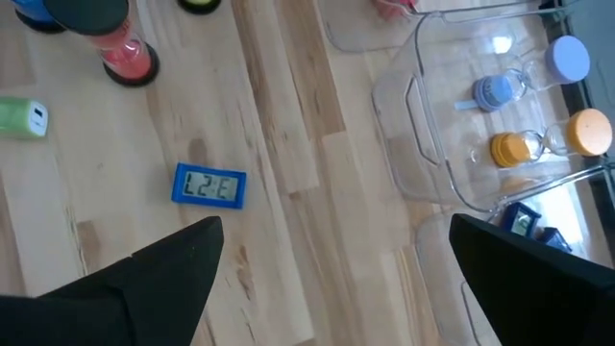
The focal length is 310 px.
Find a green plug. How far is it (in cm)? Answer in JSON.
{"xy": [24, 115], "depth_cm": 24.1}
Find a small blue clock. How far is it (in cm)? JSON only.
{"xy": [206, 186], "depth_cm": 28.4}
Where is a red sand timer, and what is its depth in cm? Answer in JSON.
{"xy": [97, 18], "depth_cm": 19.6}
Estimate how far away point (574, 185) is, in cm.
40.6
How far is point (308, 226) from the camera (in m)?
0.32
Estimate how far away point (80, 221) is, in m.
0.27
